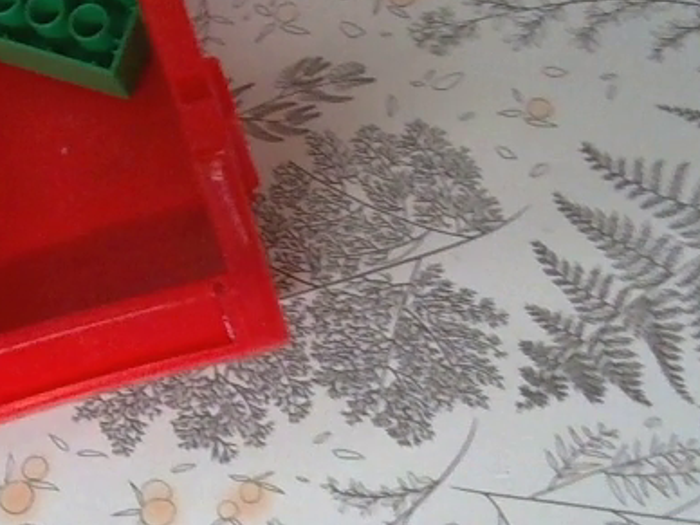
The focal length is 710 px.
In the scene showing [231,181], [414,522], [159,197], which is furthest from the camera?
[159,197]

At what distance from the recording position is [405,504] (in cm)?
21.7

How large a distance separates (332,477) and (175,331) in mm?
71

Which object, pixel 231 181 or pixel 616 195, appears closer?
pixel 231 181

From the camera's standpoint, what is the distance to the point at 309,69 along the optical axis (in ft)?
0.823

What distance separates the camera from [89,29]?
0.235 m

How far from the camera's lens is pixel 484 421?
22.2cm

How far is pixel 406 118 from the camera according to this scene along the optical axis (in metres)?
0.246

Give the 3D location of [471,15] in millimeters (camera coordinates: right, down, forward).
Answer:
(42, -86, 254)

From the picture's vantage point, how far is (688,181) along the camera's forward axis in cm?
24.0

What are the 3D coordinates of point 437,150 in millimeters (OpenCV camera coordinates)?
(29, -37, 243)

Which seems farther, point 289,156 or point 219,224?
point 289,156

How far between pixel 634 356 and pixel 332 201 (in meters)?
0.109

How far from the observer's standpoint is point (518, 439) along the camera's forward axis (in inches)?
8.71

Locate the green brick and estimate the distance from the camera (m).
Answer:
(44, 17), 0.235 m

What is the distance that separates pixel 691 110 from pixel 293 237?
0.457 feet

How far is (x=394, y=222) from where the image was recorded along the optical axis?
23.8 cm

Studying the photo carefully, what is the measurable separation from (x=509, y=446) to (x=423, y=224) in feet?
0.251
